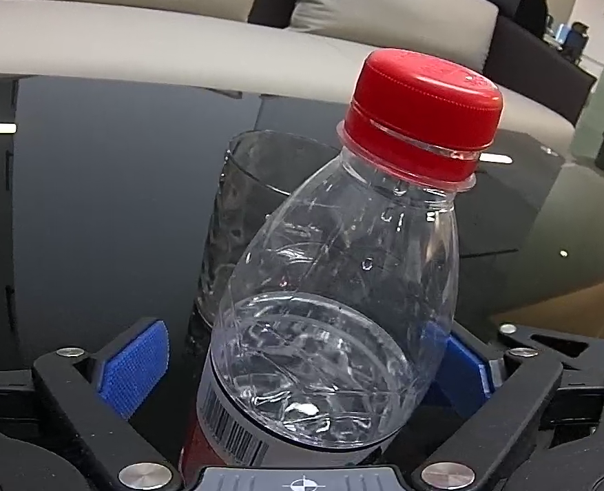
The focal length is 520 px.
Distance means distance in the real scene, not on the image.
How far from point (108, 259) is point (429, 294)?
0.232m

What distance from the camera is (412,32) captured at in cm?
148.0

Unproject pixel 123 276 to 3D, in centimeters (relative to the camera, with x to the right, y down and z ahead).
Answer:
(-10.2, 1.9, 28.3)

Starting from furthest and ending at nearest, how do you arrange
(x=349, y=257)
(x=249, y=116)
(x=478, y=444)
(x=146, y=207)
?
1. (x=249, y=116)
2. (x=146, y=207)
3. (x=349, y=257)
4. (x=478, y=444)

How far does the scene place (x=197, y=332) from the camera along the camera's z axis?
0.873 feet

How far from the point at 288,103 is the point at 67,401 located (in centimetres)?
59.3

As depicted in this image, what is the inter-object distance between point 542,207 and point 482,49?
47.60 inches

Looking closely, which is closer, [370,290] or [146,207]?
[370,290]

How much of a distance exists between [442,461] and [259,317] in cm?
5.3

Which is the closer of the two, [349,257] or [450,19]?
[349,257]

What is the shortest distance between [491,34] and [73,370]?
177.6 cm

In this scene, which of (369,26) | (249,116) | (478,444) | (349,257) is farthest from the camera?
(369,26)

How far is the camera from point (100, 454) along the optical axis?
0.220 feet

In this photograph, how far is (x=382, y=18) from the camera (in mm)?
1440

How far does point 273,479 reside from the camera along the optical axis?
64mm

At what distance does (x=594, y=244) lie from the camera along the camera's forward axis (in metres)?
0.530

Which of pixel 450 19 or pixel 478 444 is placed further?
pixel 450 19

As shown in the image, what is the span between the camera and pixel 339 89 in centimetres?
102.9

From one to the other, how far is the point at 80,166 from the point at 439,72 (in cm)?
33.6

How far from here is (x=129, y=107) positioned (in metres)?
0.486

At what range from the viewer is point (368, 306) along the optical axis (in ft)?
0.345

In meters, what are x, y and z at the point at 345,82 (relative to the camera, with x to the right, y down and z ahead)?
(0.092, -0.342, 1.045)

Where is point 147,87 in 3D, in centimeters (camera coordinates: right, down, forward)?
(-17.6, -17.7, 54.6)
